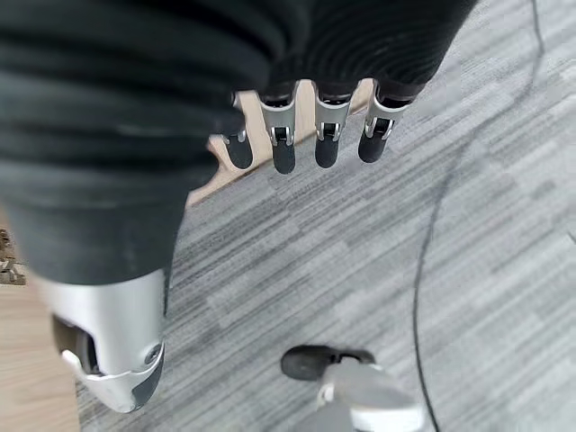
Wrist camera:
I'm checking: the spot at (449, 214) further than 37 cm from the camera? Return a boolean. true
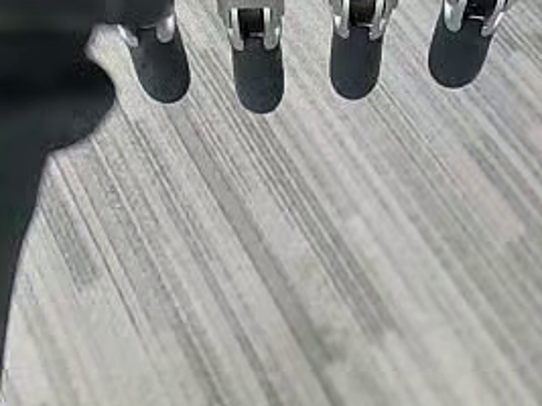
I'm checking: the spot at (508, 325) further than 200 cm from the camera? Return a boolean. false
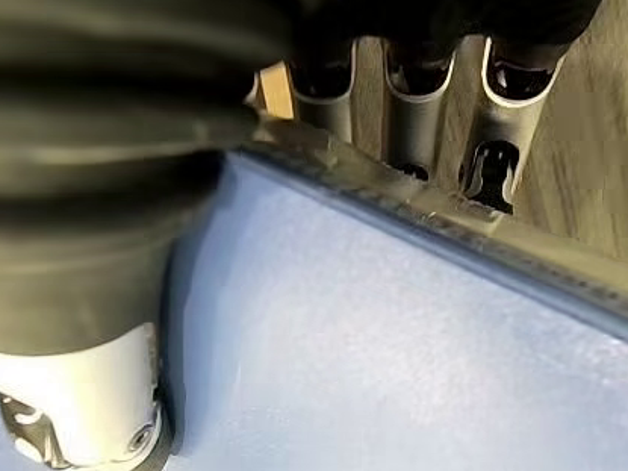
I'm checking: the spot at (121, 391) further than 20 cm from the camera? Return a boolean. false
